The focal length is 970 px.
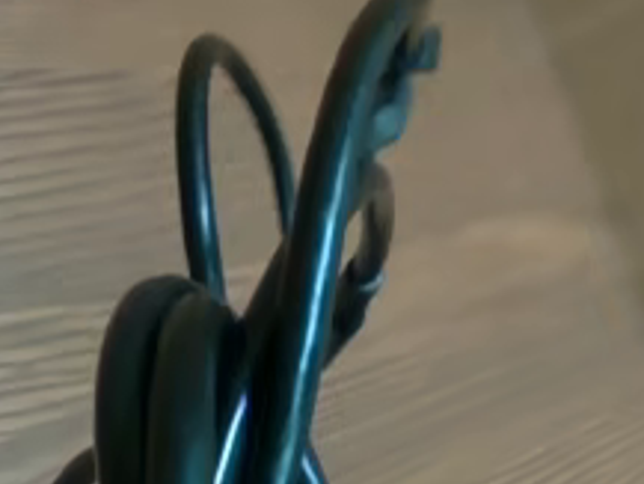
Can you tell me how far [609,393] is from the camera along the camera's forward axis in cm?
78.7

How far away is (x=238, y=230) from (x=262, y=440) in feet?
1.48

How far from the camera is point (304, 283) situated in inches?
3.89

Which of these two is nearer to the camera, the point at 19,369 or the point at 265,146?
the point at 19,369

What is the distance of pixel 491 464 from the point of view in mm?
642

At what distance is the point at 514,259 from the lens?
74.8 cm

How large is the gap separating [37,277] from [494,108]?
18.39 inches

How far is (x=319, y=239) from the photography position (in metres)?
0.10

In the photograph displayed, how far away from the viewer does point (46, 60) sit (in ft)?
1.59

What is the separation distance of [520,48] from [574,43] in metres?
0.06

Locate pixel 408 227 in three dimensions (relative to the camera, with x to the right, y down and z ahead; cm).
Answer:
(5.5, -0.9, 66.3)

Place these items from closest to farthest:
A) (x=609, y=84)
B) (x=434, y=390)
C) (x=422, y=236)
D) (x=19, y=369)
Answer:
(x=19, y=369) → (x=434, y=390) → (x=422, y=236) → (x=609, y=84)

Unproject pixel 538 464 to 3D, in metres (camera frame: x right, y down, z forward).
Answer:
(0.149, 0.156, 0.682)

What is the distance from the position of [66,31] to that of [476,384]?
350 mm

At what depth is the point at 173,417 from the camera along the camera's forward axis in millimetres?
83

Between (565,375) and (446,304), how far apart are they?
0.14 m

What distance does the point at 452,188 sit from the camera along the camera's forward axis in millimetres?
718

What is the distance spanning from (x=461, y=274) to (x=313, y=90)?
0.546ft

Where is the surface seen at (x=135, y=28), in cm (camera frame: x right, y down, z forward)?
(-10.5, -11.8, 53.8)

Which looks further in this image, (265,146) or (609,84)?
(609,84)

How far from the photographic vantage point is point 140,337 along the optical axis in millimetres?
92

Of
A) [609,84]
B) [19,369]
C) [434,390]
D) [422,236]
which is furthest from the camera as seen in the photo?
[609,84]
